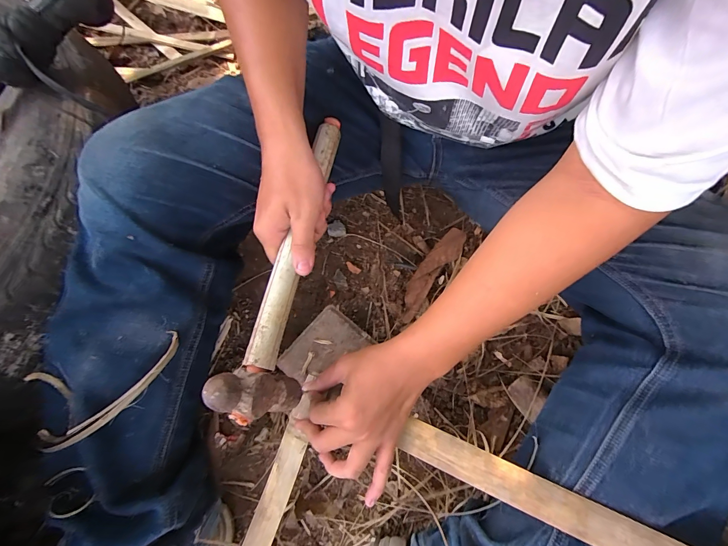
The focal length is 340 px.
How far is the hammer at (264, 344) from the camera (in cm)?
31.5
